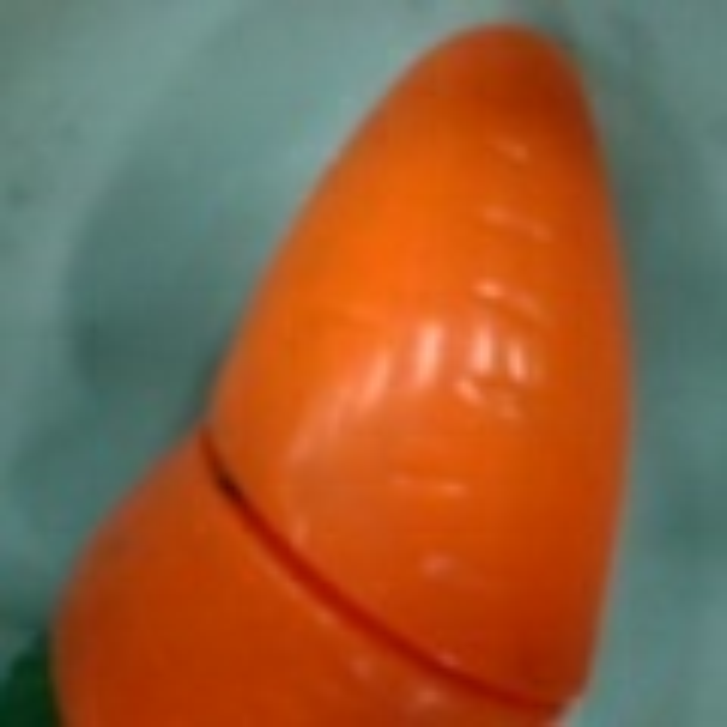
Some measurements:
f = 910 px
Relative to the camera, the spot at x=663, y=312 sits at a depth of 0.099 meters.
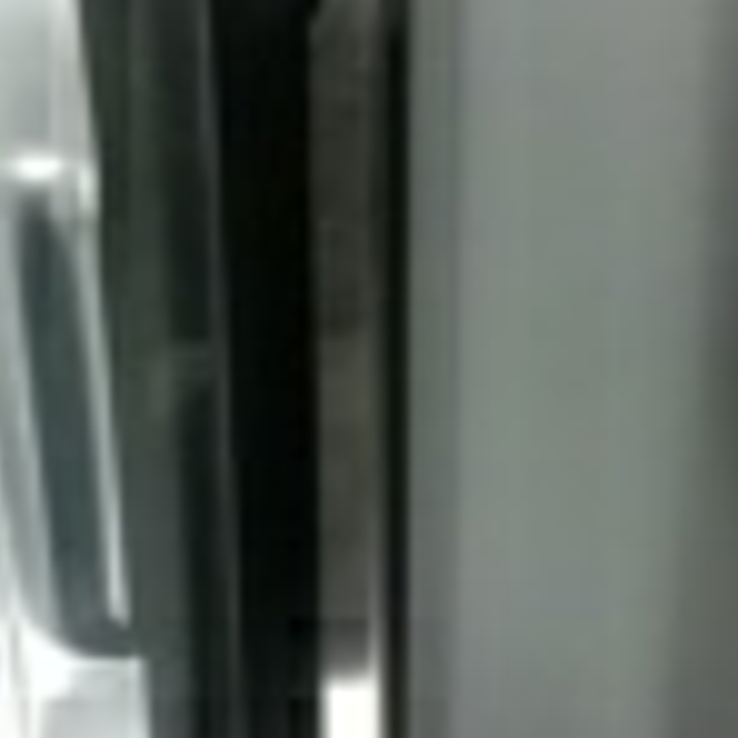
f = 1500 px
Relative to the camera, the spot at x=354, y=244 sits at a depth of 0.264 meters.
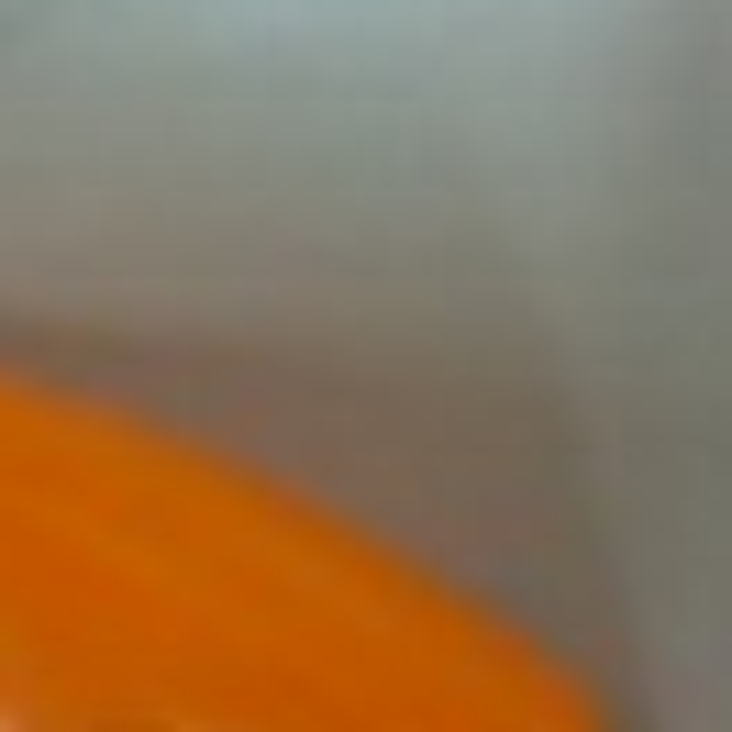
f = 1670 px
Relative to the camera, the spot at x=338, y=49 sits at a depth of 0.091 meters.
